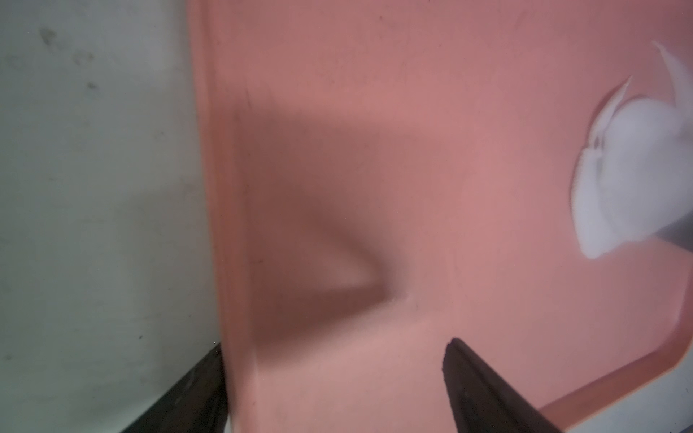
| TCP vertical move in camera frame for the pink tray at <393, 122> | Up |
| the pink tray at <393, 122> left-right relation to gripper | Right |
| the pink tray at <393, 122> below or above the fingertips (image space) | Above |
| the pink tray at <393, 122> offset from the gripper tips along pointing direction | 4.7 cm |
